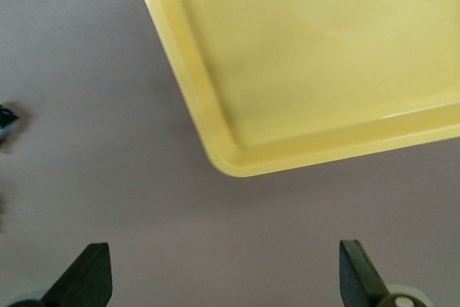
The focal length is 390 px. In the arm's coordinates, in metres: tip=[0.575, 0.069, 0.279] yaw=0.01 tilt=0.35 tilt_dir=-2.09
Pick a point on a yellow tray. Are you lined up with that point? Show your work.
Yellow tray: at (348, 24)
Where the gripper would land: (285, 56)
Gap right in the image ≈ 0.063 m
Gap up in the image ≈ 0.036 m
Image right, in the arm's axes = (cos(yaw), sin(yaw)) = (cos(0.01), sin(0.01)) = (1.000, 0.010)
Image up, in the arm's axes = (-sin(yaw), cos(yaw)) = (-0.010, 1.000)
Move = gap right * image right + gap up * image up = 0.063 * (1.000, 0.010) + 0.036 * (-0.010, 1.000) = (0.063, 0.037) m
New position = tip + move = (0.575, 0.069) + (0.063, 0.037) = (0.638, 0.106) m
Length of the move = sqrt(0.063^2 + 0.037^2) = 0.073 m
Lined up (within 0.02 m)? 0.073 >= 0.02, so no
